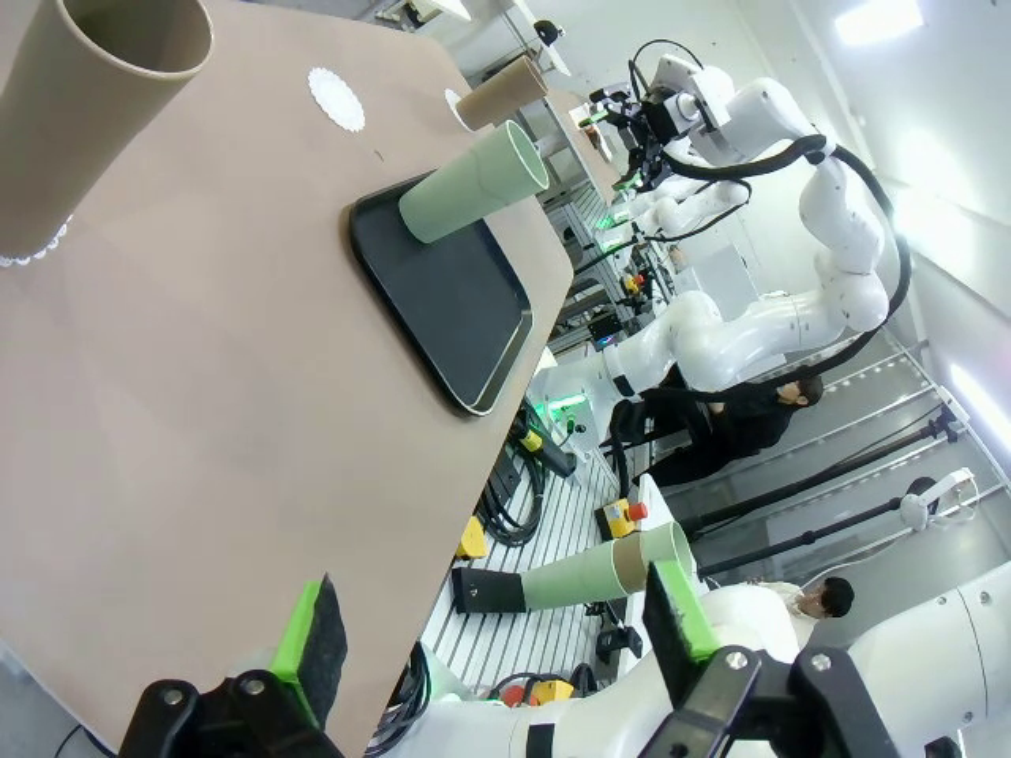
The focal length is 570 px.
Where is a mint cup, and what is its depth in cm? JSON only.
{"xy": [499, 172], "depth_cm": 55.6}
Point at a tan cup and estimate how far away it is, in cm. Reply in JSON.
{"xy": [517, 86], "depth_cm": 92.8}
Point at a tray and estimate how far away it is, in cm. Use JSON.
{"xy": [454, 292], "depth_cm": 67.4}
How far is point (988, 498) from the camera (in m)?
2.48
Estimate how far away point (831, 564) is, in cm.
287.2
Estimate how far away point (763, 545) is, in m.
3.31
